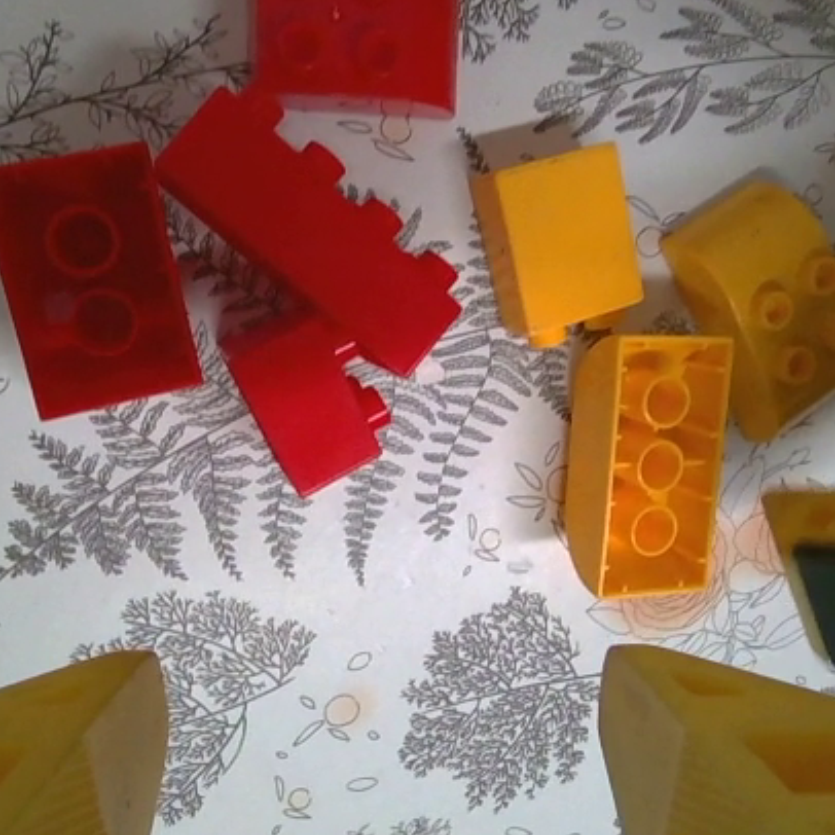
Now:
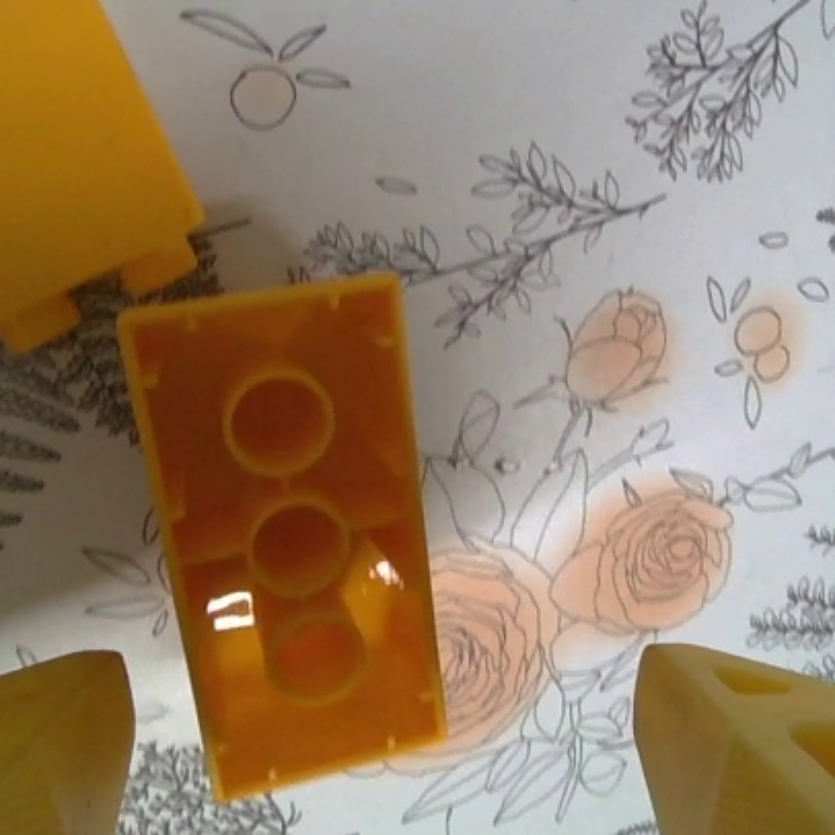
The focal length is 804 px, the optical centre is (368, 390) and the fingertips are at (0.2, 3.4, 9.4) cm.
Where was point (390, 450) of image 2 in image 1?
[710, 424]
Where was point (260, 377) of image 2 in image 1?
[663, 378]
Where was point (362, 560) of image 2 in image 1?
[684, 481]
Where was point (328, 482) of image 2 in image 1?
[678, 436]
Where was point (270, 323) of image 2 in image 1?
[676, 352]
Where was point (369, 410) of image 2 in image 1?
[704, 403]
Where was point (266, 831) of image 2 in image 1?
[560, 658]
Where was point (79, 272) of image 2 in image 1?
[583, 315]
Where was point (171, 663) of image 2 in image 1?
[541, 538]
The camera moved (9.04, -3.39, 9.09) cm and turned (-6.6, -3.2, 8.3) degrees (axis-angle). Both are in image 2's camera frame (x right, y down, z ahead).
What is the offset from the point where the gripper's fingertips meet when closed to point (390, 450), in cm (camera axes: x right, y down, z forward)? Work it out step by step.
Match in image 1: (710, 424)
Lens distortion: small
Corrected for the turn = (710, 424) rotated by (6.6, 3.2, -8.3) degrees = (761, 277)
Parallax in x = 761 - 390 = 371 px
Pixels from centre = 761 - 368 = 393 px
Depth = (focal length × move right - pixels from centre × move ahead) / parallax = (804 × 9.04 - 393 × 9.09) / 371 = (7268.16 - 3572.37) / 371 = 3695.79 / 371 = 10.0 cm
Right of the camera = (x - centre x) × depth / focal length = (390 - 368) × 10.0 / 804 = 0.3 cm
Down from the camera = (y - centre y) × depth / focal length = (450 - 390) × 10.0 / 804 = 0.7 cm
Offset = (right, down, depth) - fingertips = (0.3, 0.7, 10.0) - (0.2, 3.4, 9.4) = (0.1, -2.7, 0.6) cm
Between the fingers? no
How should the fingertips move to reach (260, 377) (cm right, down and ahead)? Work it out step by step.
Match in image 1: (663, 378)
Lens distortion: small
Corrected for the turn = (663, 378) rotated by (6.6, 3.2, -8.3) degrees = (707, 236)
Parallax in x = 707 - 260 = 447 px
Pixels from centre = 707 - 368 = 339 px
Depth = (focal length × move right - pixels from centre × move ahead) / parallax = (804 × 9.04 - 339 × 9.09) / 447 = (7268.16 - 3081.51) / 447 = 4186.65 / 447 = 9.4 cm
Right of the camera = (x - centre x) × depth / focal length = (260 - 368) × 9.4 / 804 = -1.3 cm
Down from the camera = (y - centre y) × depth / focal length = (377 - 390) × 9.4 / 804 = -0.2 cm
Offset = (right, down, depth) - fingertips = (-1.3, -0.2, 9.4) - (0.2, 3.4, 9.4) = (-1.5, -3.6, 0.0) cm
Between the fingers? no
